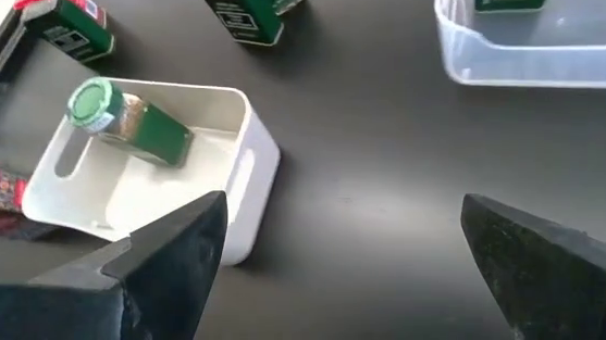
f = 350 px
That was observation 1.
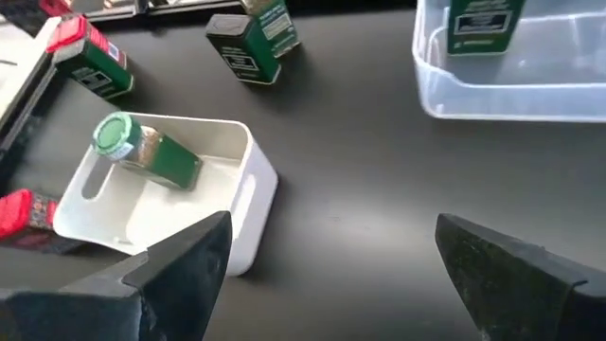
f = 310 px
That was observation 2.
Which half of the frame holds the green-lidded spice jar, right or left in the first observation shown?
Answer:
left
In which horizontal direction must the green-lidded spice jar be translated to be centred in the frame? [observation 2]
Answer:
right
